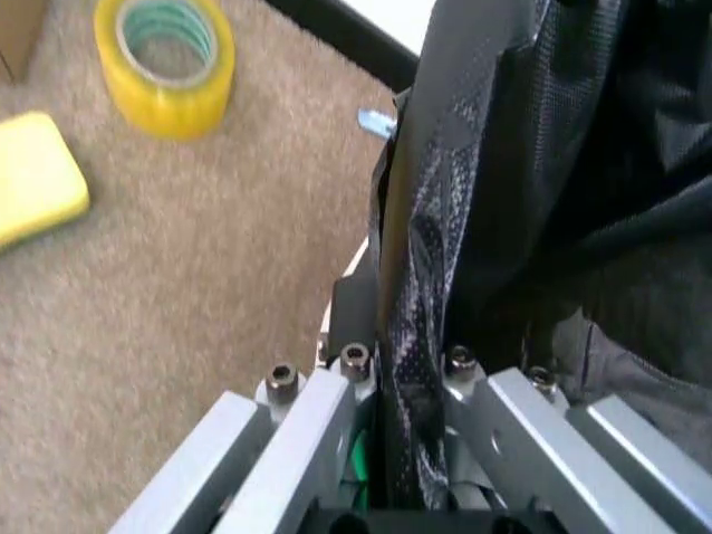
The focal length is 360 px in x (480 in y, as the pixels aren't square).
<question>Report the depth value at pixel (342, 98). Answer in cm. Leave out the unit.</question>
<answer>47.0</answer>
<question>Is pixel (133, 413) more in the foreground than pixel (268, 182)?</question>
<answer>yes</answer>
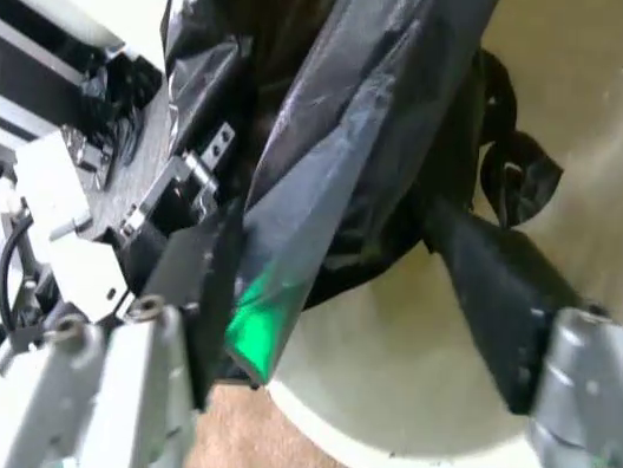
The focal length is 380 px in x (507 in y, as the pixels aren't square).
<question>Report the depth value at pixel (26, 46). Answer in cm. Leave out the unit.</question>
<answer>103.1</answer>
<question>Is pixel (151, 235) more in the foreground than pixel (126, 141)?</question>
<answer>yes</answer>
